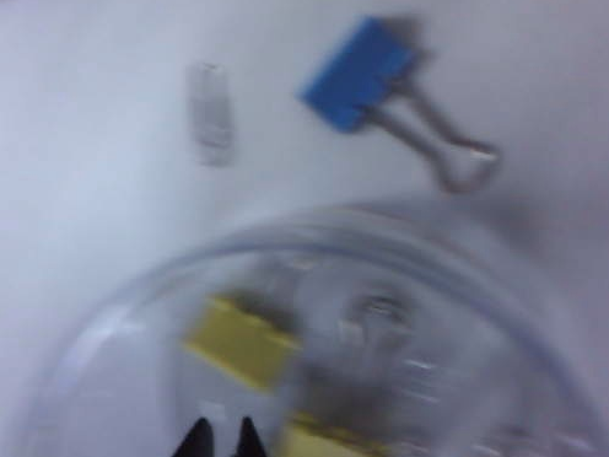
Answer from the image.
Prompt: Please say distance from gripper finger tip until the box at <311, 359>. (in millimeters)
Response: 58 mm

